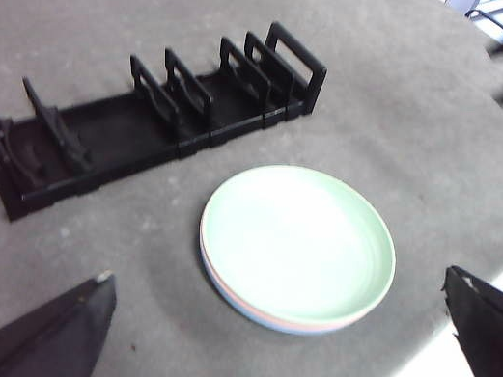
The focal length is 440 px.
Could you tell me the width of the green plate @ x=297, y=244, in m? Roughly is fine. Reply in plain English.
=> The width across the green plate @ x=297, y=244 works out to 0.21 metres.
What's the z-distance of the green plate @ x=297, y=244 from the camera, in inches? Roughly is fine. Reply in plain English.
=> The distance between the lens and the green plate @ x=297, y=244 is 19 inches.
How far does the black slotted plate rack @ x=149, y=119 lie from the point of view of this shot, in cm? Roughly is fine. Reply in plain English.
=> Relative to the camera, the black slotted plate rack @ x=149, y=119 sits at a depth of 55 centimetres.
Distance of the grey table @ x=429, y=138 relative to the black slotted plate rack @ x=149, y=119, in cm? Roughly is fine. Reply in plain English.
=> From the black slotted plate rack @ x=149, y=119 to the grey table @ x=429, y=138 it is 41 centimetres.
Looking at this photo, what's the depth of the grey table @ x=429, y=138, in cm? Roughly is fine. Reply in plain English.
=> The grey table @ x=429, y=138 lies at roughly 68 centimetres from the camera.
